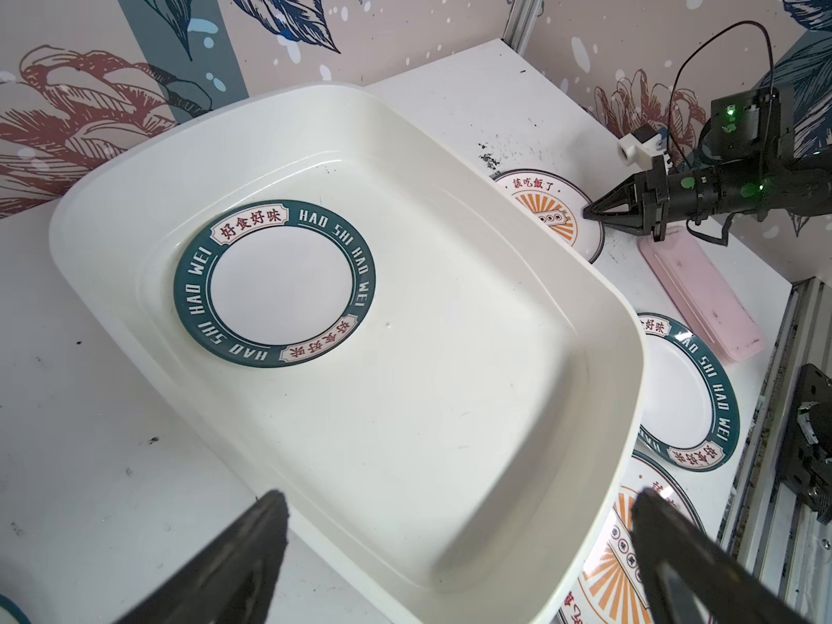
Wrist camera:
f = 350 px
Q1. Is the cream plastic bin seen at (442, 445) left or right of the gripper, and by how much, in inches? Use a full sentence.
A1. The lateral shift required before the jaws line up with the cream plastic bin seen at (442, 445) is 0.5 inches left.

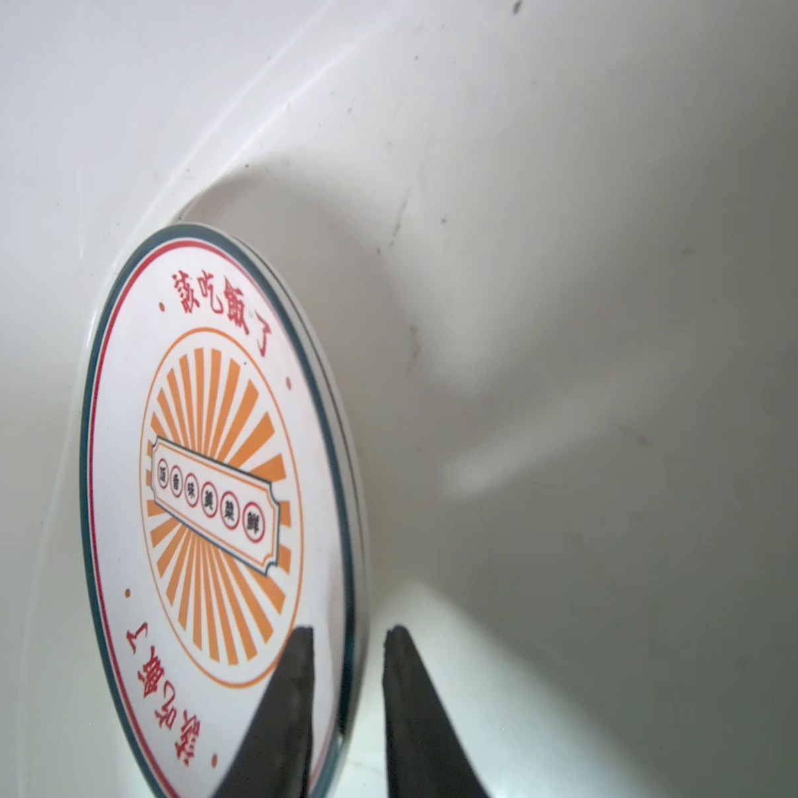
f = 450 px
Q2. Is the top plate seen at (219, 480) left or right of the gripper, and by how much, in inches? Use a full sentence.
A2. The lateral shift required before the jaws line up with the top plate seen at (219, 480) is 1.6 inches left.

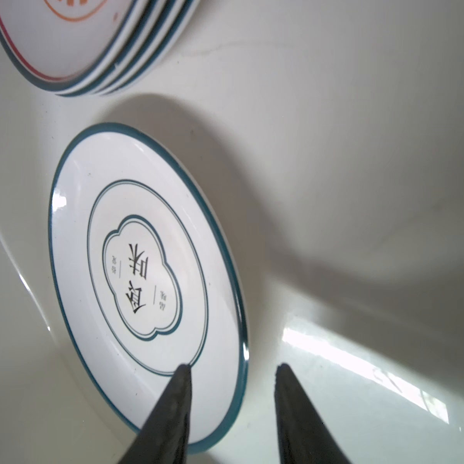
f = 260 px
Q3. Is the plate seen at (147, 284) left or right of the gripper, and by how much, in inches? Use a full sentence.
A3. The lateral shift required before the jaws line up with the plate seen at (147, 284) is 1.9 inches left.

